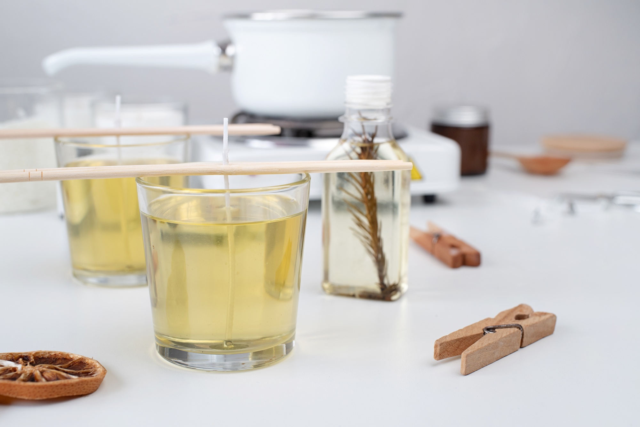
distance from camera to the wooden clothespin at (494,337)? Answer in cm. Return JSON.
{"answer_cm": 47.4}
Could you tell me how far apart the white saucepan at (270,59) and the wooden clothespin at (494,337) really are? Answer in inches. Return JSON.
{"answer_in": 13.5}
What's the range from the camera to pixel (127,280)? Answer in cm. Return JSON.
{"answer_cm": 56.6}
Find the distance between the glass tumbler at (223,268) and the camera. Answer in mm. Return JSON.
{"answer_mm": 449}
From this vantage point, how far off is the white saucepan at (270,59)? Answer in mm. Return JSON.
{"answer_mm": 734}
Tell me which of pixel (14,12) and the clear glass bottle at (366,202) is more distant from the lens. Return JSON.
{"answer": "pixel (14,12)"}
